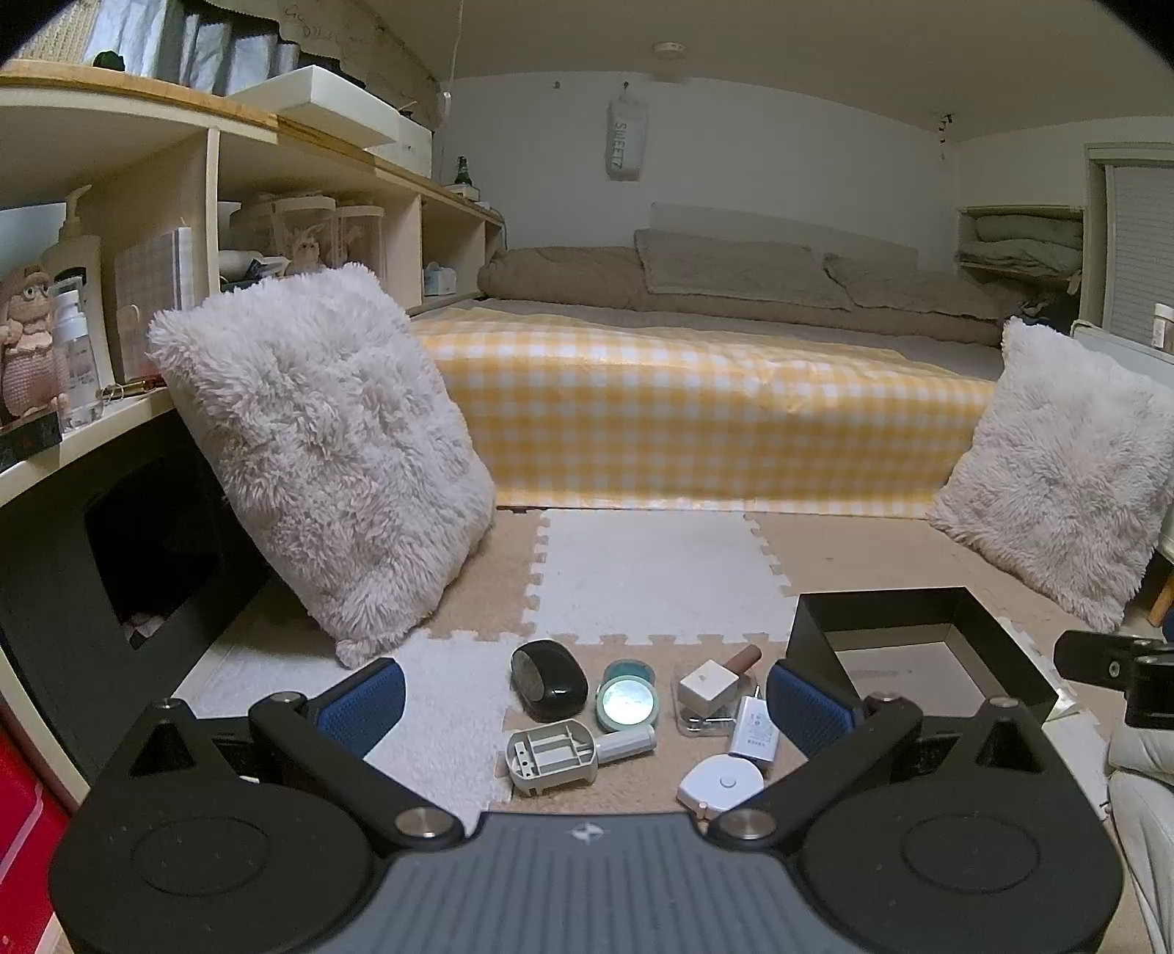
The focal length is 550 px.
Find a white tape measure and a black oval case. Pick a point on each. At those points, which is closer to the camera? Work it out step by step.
White tape measure: at (723, 782), depth ≈ 33.9 cm
Black oval case: at (549, 679), depth ≈ 42.1 cm
Depths: 33.9 < 42.1
Closer: white tape measure
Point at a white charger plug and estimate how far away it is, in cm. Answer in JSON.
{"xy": [752, 731], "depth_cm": 36.4}
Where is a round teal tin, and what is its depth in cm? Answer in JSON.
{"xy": [625, 694], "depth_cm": 41.6}
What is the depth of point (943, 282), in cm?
169.2
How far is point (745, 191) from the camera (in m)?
1.75
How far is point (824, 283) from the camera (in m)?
1.69
